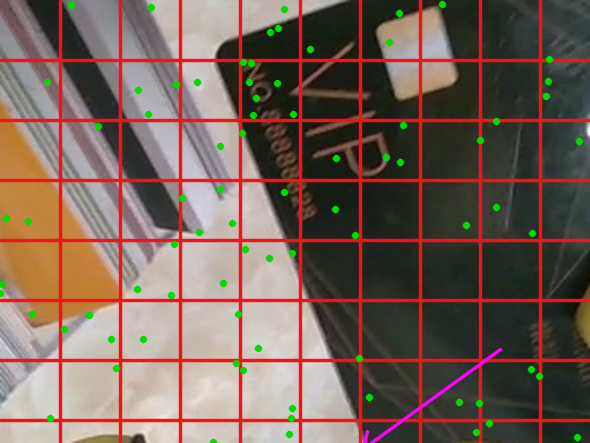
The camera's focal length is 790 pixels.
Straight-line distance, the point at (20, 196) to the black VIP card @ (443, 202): nine centimetres.
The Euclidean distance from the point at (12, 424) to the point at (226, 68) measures seventeen centimetres.
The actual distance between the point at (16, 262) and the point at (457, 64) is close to eleven centimetres.
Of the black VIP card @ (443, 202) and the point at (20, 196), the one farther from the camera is the point at (20, 196).
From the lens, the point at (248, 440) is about thirty-three centimetres away.
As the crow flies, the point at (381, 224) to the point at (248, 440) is twenty-four centimetres.
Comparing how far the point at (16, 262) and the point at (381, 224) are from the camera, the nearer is the point at (381, 224).
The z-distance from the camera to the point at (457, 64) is ten centimetres.
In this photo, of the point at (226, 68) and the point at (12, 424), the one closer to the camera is the point at (226, 68).
